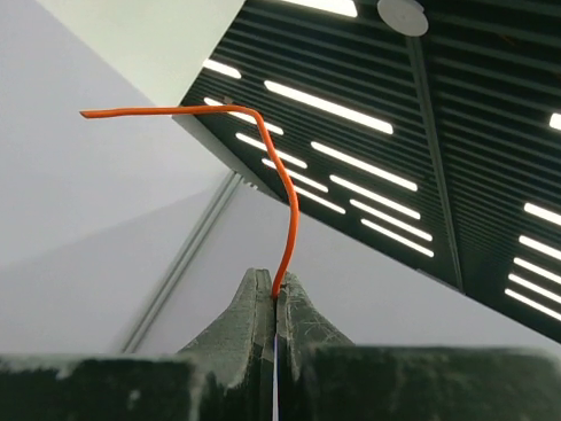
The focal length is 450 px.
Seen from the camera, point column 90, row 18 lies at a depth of 1015 millimetres.
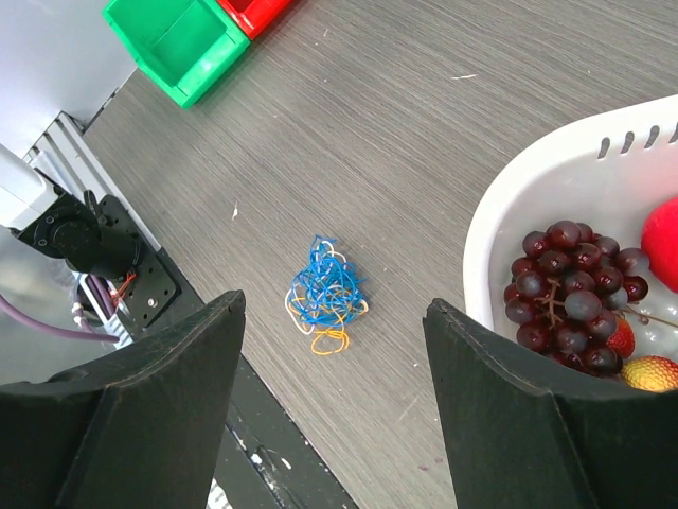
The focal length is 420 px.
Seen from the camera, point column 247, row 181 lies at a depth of 496 millimetres.
